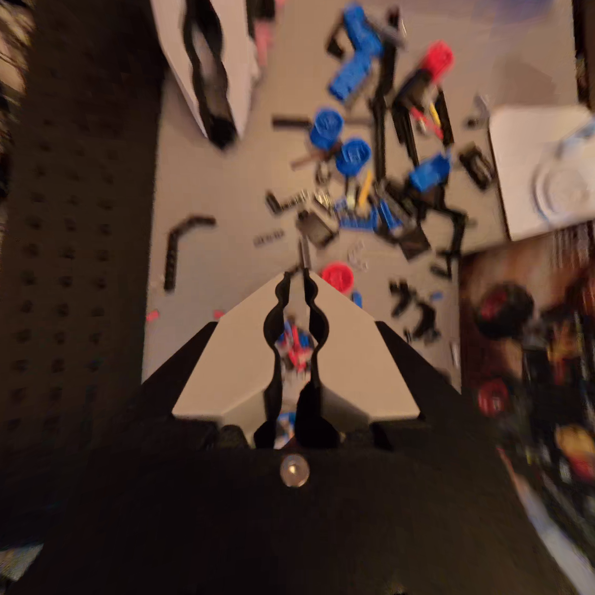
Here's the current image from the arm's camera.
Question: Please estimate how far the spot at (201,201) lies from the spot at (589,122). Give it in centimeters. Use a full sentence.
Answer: In the real scene, the spot at (201,201) and the spot at (589,122) are separated by 44.0 cm, point to point.

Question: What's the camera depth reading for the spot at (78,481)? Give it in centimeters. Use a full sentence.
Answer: From where the picture was taken, the spot at (78,481) is about 18.4 cm away.

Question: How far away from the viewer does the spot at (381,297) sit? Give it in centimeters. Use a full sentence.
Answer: The spot at (381,297) has a depth from the camera of 26.0 cm.

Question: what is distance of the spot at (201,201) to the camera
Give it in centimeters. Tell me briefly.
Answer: The depth at the spot at (201,201) is 23.5 cm.

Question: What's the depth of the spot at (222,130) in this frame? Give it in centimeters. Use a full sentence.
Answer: The distance between the camera and the spot at (222,130) comes out to 23.0 cm.

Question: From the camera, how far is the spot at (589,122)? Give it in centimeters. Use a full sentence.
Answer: The camera sees the spot at (589,122) at a depth of 28.4 cm.

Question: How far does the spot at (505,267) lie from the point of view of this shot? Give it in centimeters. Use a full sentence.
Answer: The range from the camera to the spot at (505,267) is 22.6 cm.

